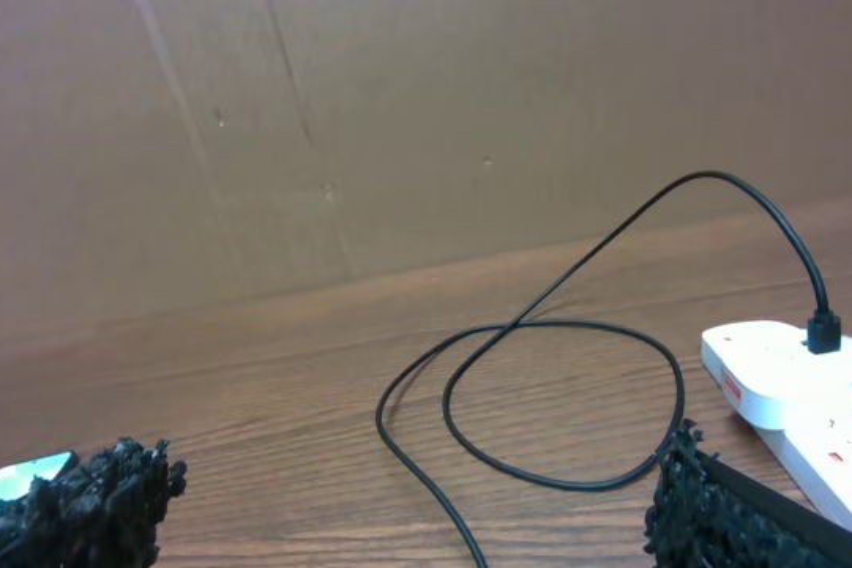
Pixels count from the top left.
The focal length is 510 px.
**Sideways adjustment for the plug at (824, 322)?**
214 mm right.

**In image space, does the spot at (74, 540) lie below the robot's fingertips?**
Yes.

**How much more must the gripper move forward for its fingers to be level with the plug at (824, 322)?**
163 mm.

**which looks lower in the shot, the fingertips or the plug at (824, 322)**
The fingertips.

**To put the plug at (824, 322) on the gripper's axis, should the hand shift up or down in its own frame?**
Down.

